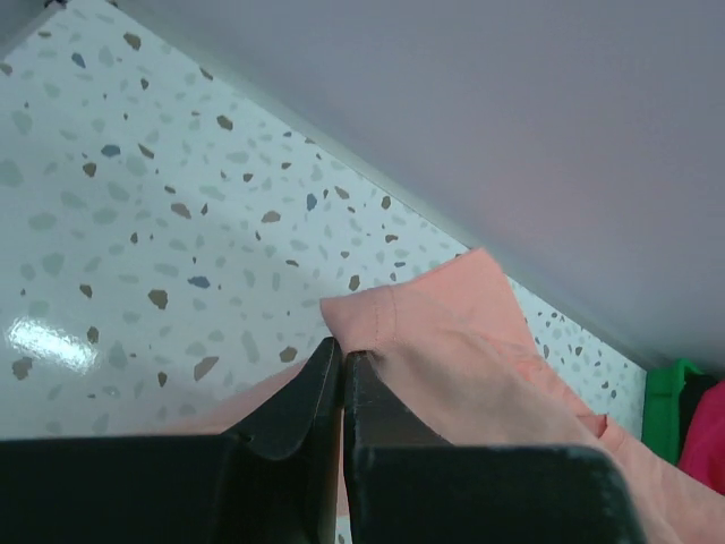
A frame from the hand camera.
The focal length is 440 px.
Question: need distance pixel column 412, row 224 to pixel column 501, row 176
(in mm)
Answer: Approximately 122 mm

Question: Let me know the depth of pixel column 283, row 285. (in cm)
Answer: Approximately 45.4 cm

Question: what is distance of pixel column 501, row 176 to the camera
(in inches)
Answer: Approximately 20.2 in

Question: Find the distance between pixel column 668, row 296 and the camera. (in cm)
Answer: Approximately 59.9 cm

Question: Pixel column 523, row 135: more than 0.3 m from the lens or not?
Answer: Yes

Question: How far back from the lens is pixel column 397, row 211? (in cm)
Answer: Approximately 55.6 cm

